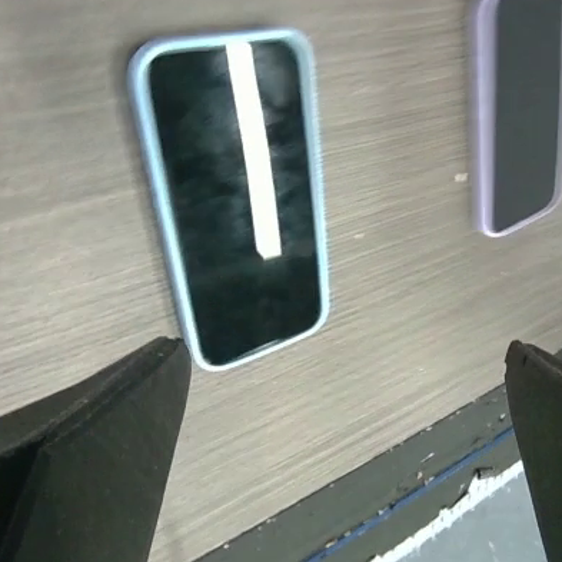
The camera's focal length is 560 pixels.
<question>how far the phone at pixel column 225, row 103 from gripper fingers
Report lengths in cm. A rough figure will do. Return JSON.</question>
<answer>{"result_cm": 14}</answer>
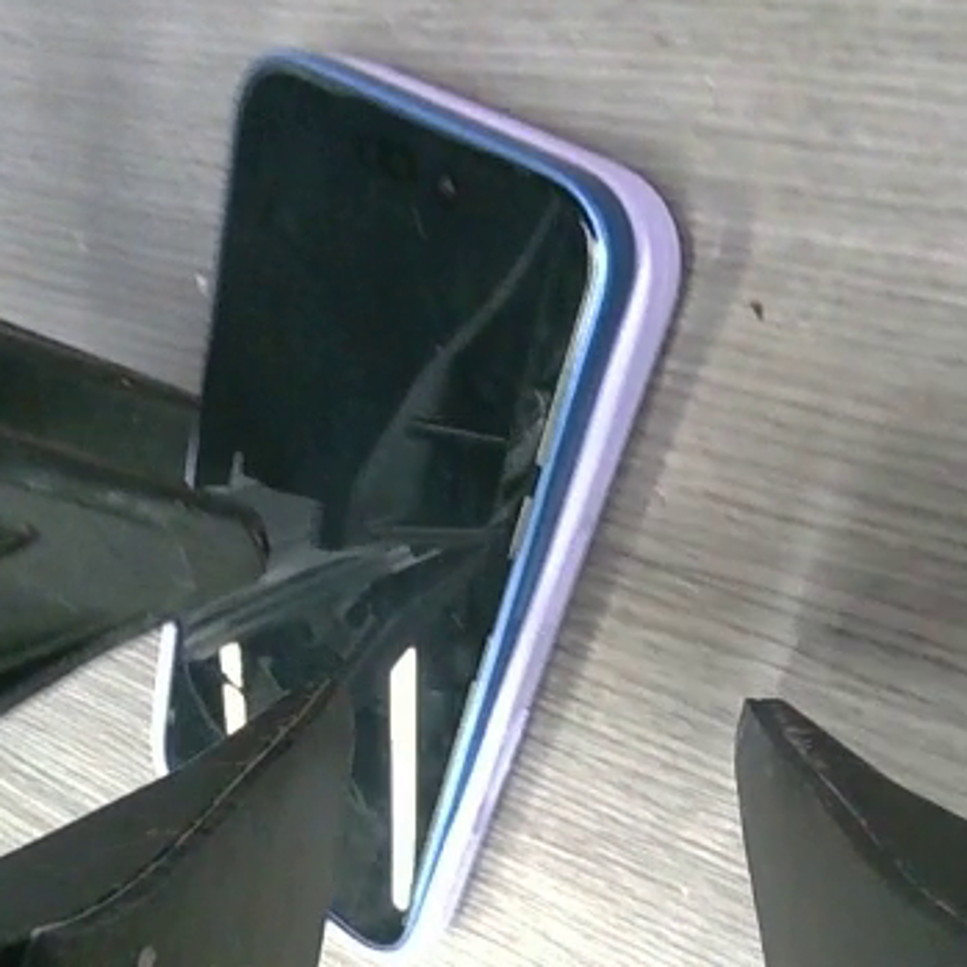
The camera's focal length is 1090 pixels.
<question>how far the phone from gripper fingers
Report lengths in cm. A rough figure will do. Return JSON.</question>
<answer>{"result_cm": 7}</answer>
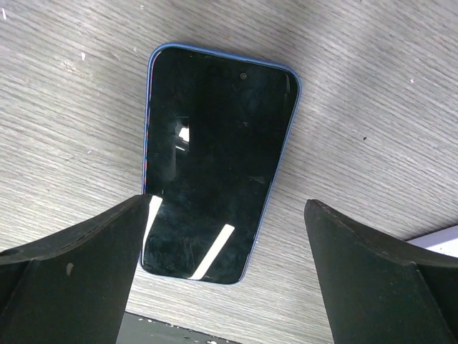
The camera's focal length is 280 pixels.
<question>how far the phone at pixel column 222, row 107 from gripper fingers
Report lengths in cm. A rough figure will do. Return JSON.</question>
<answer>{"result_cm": 5}</answer>
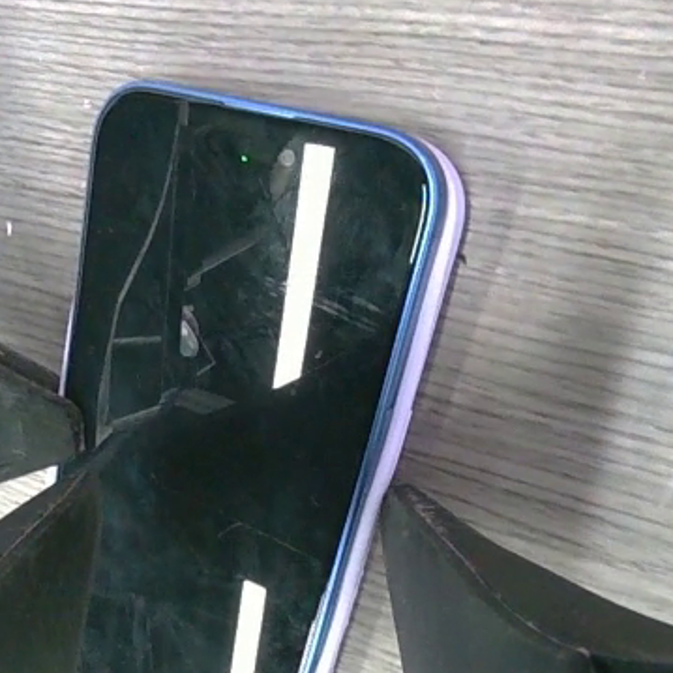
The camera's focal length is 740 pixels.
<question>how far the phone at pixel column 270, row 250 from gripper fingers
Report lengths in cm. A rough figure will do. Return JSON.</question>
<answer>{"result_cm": 5}</answer>
